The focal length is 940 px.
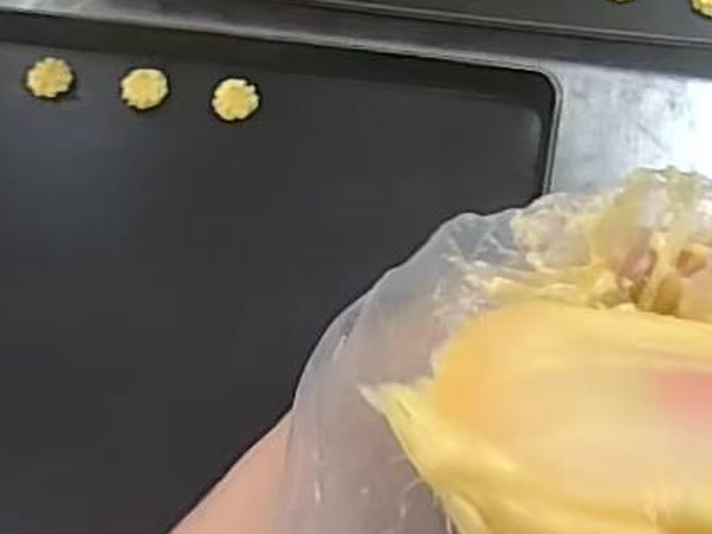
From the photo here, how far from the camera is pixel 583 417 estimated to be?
18.3 centimetres

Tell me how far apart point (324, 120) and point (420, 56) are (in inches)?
3.51

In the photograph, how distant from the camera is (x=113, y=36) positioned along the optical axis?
31.33 inches

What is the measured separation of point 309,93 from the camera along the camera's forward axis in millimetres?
745

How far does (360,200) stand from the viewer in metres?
0.720

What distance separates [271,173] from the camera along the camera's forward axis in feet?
2.439

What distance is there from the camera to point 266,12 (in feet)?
2.561

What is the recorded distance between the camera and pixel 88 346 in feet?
2.377

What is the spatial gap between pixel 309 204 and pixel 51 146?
0.200 metres

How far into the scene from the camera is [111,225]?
0.746 meters

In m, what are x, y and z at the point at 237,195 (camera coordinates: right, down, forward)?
(-0.086, -0.056, 0.745)

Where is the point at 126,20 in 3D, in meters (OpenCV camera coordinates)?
(-0.182, -0.201, 0.799)

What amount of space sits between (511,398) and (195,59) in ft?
2.095

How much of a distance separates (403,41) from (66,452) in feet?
1.237

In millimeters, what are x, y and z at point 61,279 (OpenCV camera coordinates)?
(-204, 5, 737)

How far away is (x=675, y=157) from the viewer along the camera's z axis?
0.664m
